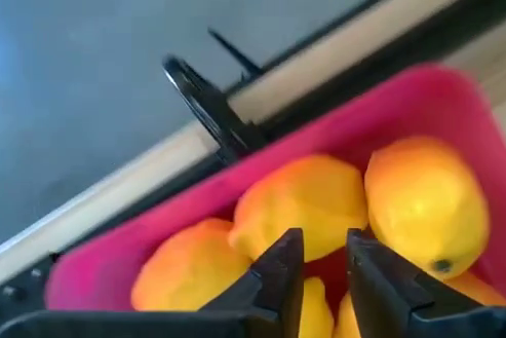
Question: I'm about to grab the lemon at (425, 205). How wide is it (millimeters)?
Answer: Approx. 43 millimeters

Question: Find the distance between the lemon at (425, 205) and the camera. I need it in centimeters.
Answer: Approx. 12 centimeters

